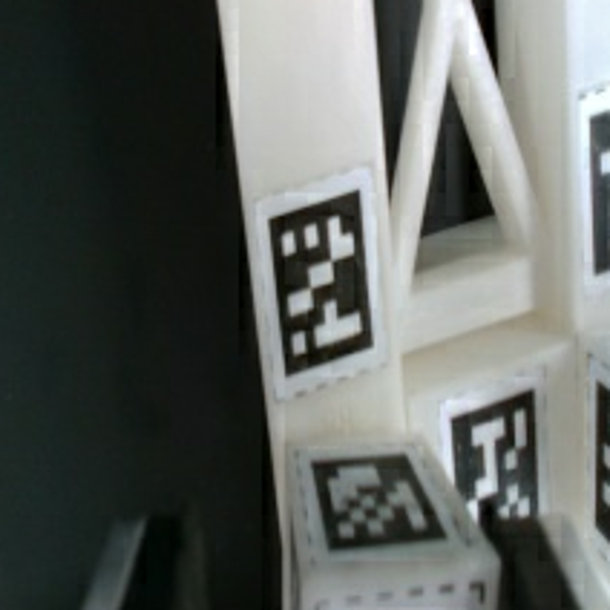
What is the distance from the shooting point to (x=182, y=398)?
0.201 m

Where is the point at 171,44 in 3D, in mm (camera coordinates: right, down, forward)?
(-54, -59, 183)

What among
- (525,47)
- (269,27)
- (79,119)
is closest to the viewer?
(269,27)

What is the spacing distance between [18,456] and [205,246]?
0.096 meters

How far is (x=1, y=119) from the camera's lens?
0.597 feet

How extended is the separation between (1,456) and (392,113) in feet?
0.615

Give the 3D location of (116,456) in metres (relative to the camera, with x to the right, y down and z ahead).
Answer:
(-0.083, 0.037, 0.202)

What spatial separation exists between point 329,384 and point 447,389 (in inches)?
1.07

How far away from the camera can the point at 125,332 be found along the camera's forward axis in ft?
0.642

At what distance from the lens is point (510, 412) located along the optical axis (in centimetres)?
10.4

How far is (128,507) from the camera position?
0.672ft

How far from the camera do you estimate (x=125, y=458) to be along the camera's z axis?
0.202 meters

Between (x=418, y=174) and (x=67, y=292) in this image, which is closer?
(x=418, y=174)

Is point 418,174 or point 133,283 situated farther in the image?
point 133,283

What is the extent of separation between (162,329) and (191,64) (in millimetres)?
64

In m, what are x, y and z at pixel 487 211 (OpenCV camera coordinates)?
(0.080, -0.023, 0.198)

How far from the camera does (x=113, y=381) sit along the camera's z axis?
0.198 meters

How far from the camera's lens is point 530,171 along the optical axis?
0.369 feet

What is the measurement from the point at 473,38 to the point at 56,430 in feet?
0.609

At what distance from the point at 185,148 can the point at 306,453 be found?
12.0 cm

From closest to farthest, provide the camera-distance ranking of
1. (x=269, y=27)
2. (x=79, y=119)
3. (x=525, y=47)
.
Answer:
(x=269, y=27) → (x=525, y=47) → (x=79, y=119)

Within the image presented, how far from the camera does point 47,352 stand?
7.65 inches

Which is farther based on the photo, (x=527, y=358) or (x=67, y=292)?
(x=67, y=292)
